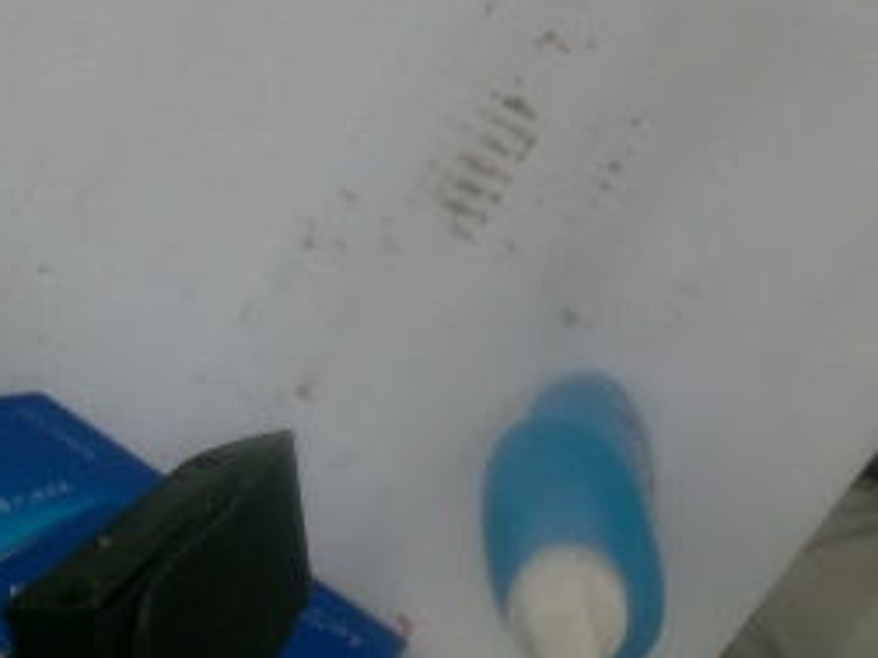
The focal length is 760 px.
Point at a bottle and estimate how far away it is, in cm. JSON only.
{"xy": [568, 474], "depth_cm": 23.2}
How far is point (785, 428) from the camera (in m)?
0.38
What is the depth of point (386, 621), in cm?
41.2
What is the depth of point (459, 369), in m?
0.39
